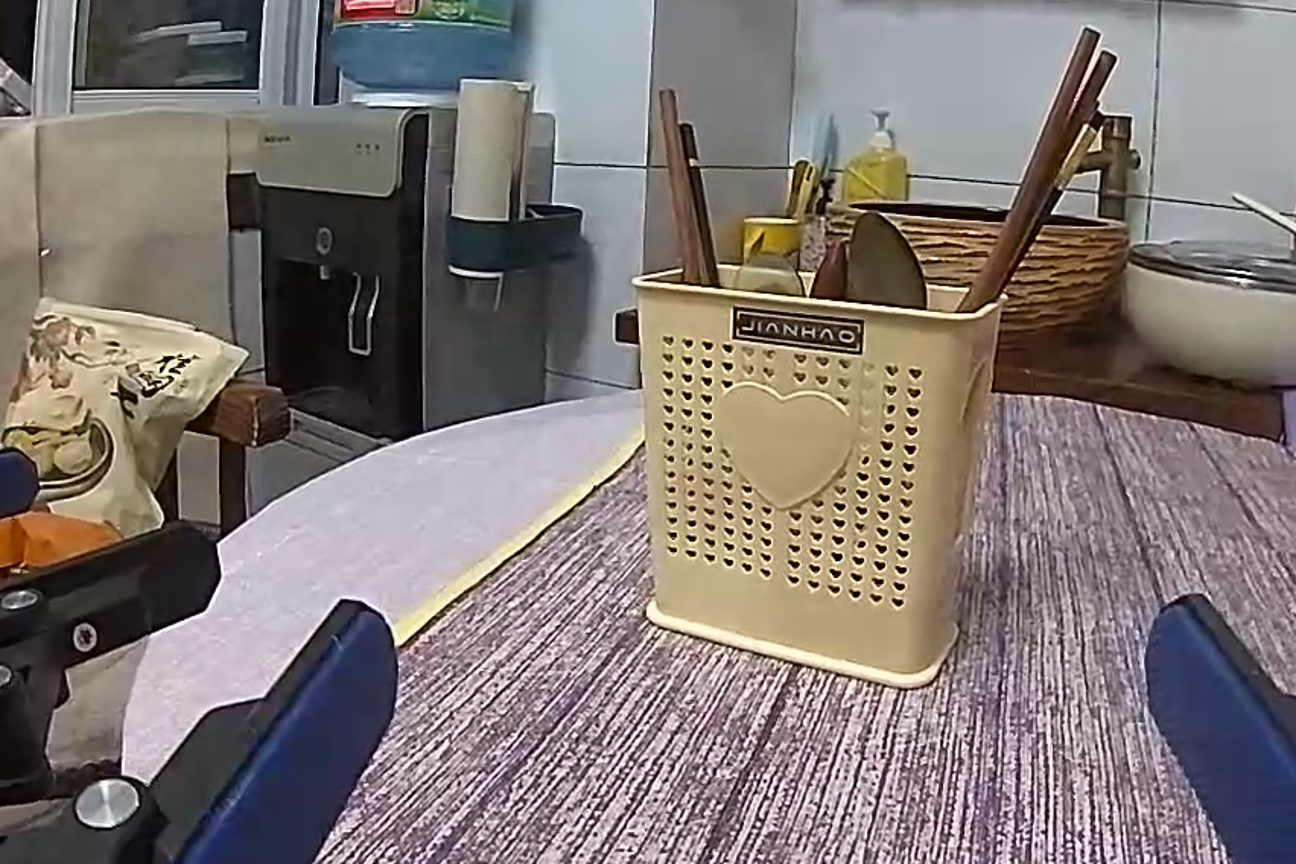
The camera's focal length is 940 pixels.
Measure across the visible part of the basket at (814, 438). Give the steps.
Real size ≈ 13.6 cm
Edge pixels: (647, 474), (972, 491)
Apparent size = √((972 - 647)² + (491 - 474)²) = 325 px
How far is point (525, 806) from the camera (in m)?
0.273
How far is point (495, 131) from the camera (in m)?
1.047
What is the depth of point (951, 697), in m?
0.348
